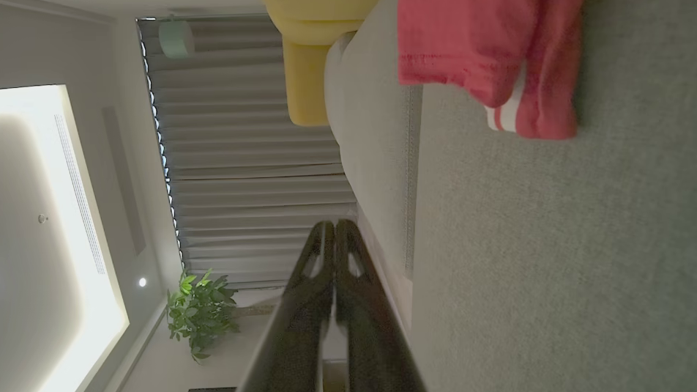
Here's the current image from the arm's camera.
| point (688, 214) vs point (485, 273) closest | point (688, 214) |
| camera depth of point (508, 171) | 0.7 feet |
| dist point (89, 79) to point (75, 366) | 7.6 feet |
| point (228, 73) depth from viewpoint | 11.4 feet |
